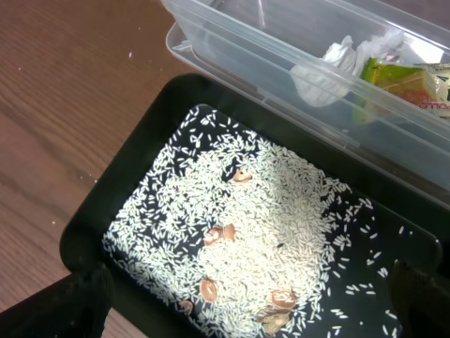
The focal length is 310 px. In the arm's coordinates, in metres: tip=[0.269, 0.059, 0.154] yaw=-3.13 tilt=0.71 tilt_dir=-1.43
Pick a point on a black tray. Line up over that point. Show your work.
Black tray: at (190, 90)
Going straight down, the gripper lands at: (267, 258)
Offset right in the picture ~ -0.066 m
Offset up in the picture ~ 0.145 m
Picture right, in the arm's axes = (cos(yaw), sin(yaw)) = (cos(-3.13), sin(-3.13)) = (-1.000, -0.012)
Picture up, in the arm's axes = (-sin(yaw), cos(yaw)) = (0.012, -1.000)
Move = offset right * picture right + offset up * picture up = -0.066 * (-1.000, -0.012) + 0.145 * (0.012, -1.000) = (0.068, -0.144) m
Goal = tip + move = (0.269, 0.059) + (0.068, -0.144) = (0.337, -0.085) m
Distance to move = sqrt(0.068**2 + (-0.144)**2) = 0.159 m
Lined up already (within 0.02 m)? 0.159 >= 0.02, so no
